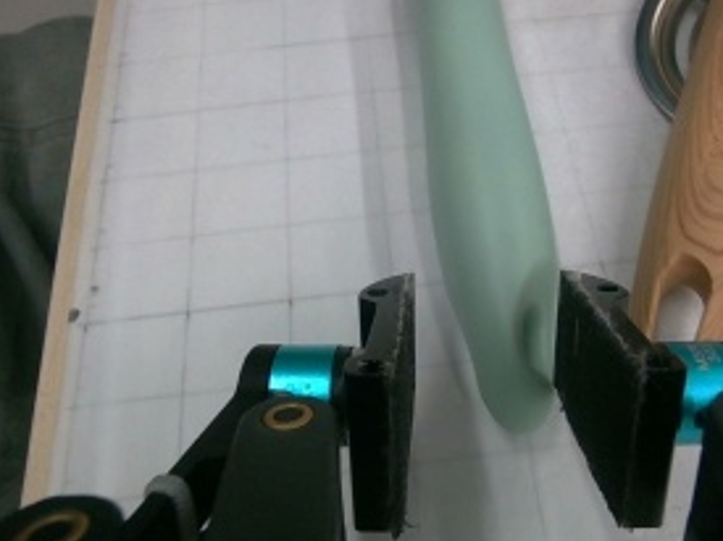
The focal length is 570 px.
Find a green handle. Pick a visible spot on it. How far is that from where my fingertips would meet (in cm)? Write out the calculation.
Where the fingertips would meet: at (474, 344), depth ≈ 11.2 cm
Green handle: at (492, 216), depth ≈ 9.9 cm
Ahead = object depth − fingertip depth = 9.9 − 11.2 = -1.3 cm
Right of the fingertips ≈ 0.2 cm
Down from the fingertips ≈ -2.3 cm
Straight-line distance = √(ahead² + right² + down²) = √((-1.3)² + 0.2² + (-2.3)²) = 2.6 cm
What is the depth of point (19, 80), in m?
0.251
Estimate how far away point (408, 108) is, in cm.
15.0
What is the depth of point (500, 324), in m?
0.095
